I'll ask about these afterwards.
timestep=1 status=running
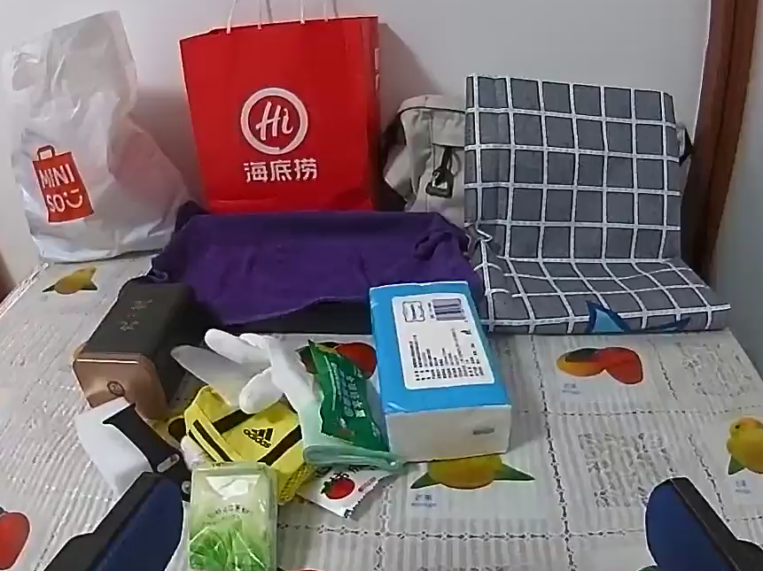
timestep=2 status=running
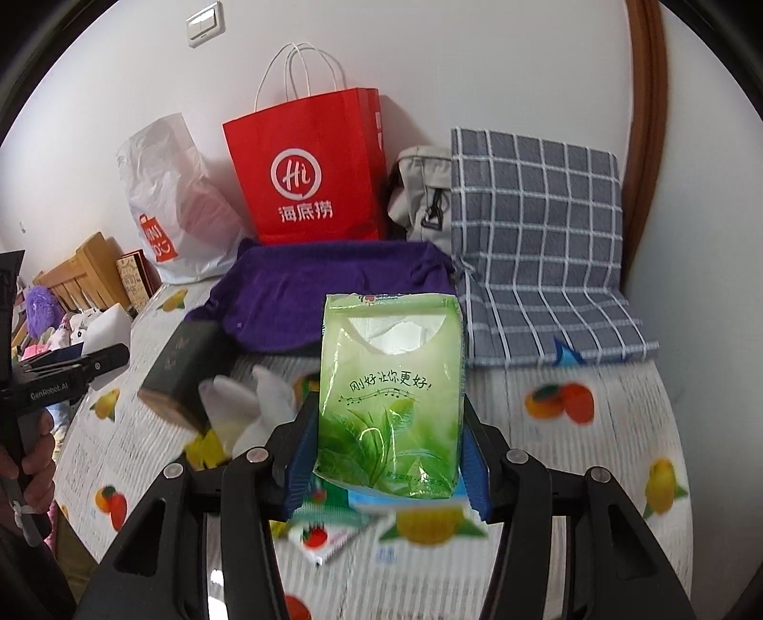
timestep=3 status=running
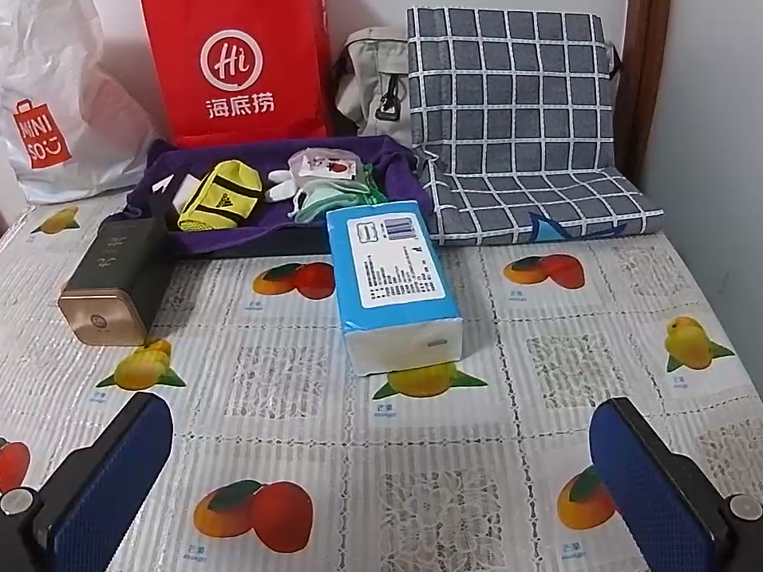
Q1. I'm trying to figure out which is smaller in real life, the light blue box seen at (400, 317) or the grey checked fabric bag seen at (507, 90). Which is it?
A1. light blue box

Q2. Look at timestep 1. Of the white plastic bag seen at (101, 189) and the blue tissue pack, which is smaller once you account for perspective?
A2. blue tissue pack

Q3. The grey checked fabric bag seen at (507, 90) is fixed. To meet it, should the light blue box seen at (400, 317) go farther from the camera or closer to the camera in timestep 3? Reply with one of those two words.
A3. farther

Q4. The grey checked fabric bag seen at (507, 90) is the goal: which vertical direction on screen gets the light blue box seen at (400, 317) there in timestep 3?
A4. up

